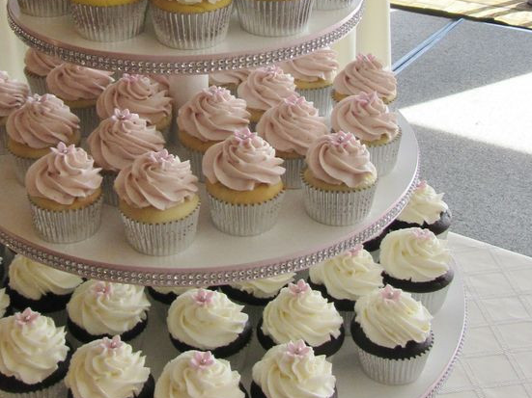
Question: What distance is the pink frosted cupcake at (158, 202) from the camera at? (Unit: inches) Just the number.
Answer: 46.8

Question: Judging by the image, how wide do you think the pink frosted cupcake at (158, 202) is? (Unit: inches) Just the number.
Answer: 2.5

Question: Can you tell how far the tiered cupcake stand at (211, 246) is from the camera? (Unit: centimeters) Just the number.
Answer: 121.8

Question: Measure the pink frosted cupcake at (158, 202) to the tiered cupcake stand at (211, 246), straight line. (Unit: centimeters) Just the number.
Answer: 6.6

